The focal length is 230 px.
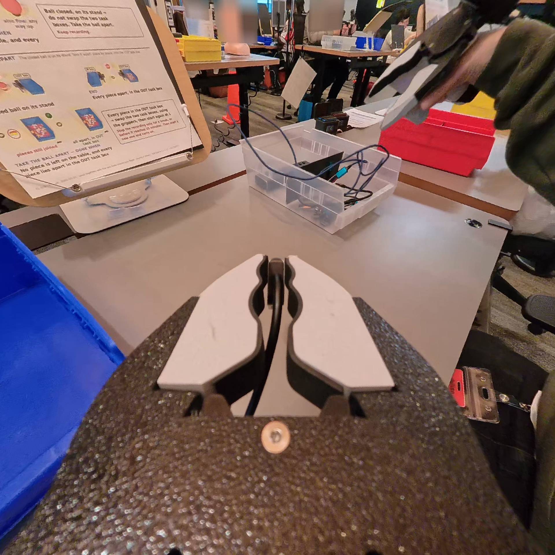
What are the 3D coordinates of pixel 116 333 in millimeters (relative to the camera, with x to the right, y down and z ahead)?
(-209, 72, 301)

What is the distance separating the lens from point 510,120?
0.320 meters

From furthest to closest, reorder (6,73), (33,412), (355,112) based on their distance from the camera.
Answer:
(355,112) → (6,73) → (33,412)

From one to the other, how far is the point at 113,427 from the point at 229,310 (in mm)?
45

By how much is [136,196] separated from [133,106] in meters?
0.177

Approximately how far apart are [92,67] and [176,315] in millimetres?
471

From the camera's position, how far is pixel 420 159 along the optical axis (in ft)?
2.237

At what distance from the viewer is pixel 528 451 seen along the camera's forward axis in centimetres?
25.0

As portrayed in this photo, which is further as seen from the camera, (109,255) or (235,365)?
(109,255)

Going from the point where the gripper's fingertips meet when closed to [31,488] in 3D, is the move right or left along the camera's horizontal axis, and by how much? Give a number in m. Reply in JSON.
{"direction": "left", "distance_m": 0.179}

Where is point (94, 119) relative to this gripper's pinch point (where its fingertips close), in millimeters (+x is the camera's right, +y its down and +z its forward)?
(-273, -225, 205)

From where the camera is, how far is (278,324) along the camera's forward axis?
0.122 metres

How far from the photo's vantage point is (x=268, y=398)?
0.259m

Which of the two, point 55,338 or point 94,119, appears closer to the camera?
point 55,338

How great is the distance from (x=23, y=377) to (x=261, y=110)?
446.3 cm

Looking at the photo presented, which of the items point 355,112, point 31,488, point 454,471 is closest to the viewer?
point 454,471

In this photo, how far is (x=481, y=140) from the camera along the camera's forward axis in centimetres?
56.7

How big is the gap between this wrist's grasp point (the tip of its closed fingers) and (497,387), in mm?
369

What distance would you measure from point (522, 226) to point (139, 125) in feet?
3.857

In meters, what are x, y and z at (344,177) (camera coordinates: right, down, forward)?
(0.173, -0.257, 0.596)

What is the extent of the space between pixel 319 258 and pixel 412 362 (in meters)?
0.357

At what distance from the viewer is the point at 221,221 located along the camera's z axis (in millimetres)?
479

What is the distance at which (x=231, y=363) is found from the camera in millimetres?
68

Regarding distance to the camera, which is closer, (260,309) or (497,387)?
(260,309)

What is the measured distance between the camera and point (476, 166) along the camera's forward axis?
613 mm

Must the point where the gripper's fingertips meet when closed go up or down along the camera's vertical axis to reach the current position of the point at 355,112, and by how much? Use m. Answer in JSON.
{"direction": "up", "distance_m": 0.753}

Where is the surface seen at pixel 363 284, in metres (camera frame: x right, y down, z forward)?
(0.142, 0.011, 0.382)
